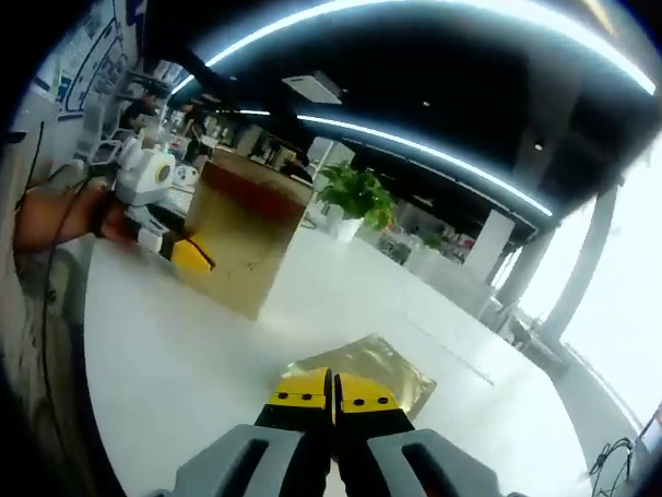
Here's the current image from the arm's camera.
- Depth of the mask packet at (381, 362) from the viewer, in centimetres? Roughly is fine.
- 25 cm
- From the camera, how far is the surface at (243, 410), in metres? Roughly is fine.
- 0.14 m
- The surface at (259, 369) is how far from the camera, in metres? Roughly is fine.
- 0.20 m
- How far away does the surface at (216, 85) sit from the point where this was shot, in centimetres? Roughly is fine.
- 424 cm
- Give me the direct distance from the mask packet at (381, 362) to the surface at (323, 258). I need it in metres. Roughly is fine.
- 0.41 m
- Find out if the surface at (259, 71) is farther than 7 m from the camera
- No
